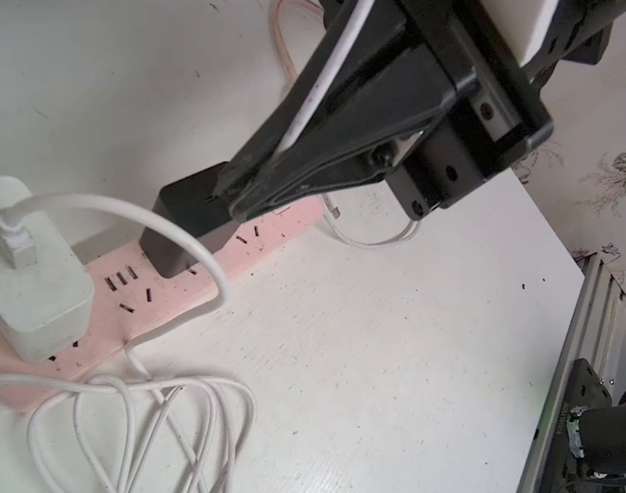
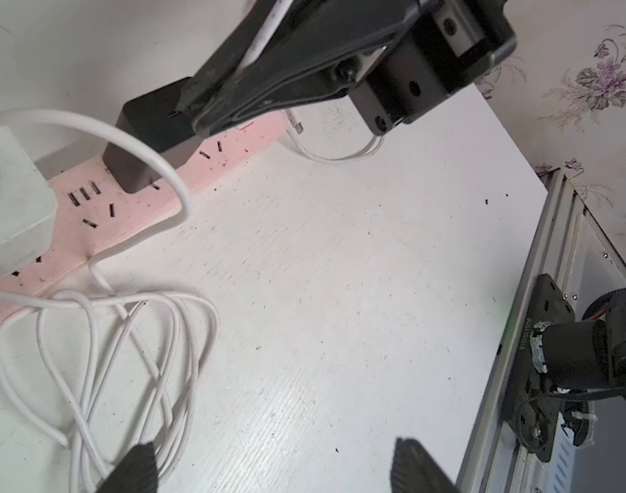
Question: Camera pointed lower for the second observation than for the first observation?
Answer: yes

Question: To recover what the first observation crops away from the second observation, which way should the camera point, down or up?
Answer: down

